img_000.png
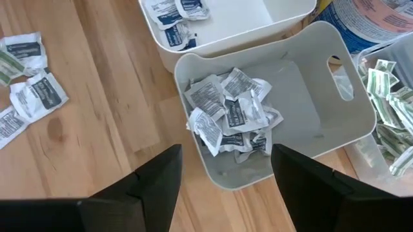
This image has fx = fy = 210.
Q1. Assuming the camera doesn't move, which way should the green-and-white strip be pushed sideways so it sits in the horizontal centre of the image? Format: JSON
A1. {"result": "left"}

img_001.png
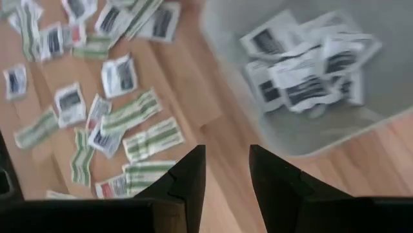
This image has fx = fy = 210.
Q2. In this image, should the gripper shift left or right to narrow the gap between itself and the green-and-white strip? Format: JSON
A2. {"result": "left"}

